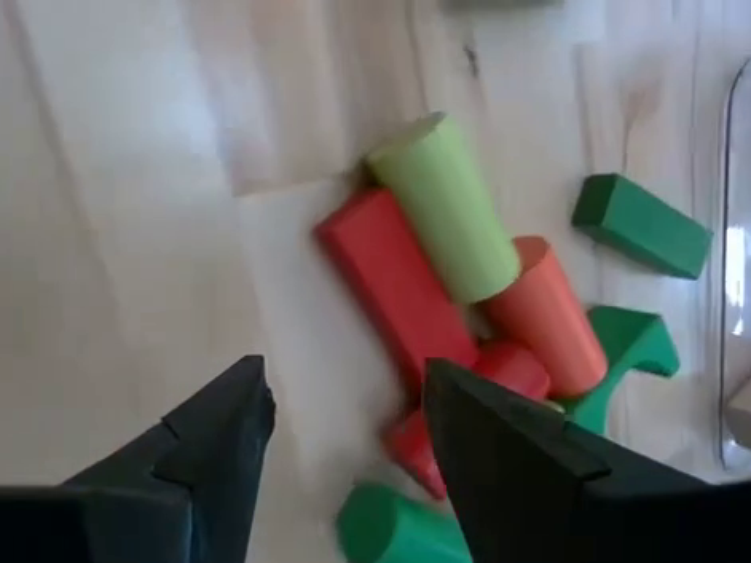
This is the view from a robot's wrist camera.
In the eye-in-hand camera, how far vertically is the pale green cylinder at 448,206 from the gripper's approach line? Don't use digits.
Answer:
Up: twenty-three millimetres
The red bar is to the right of the end effector, true?
Answer:
Yes
Measure the sideways offset of the pale green cylinder at 448,206 from the jaws. Don't use digits.
Answer:
Right: thirty-six millimetres
How much space is there between your fingertips and the orange cylinder at 542,313? Don't use digits.
Answer:
One hundred ten millimetres
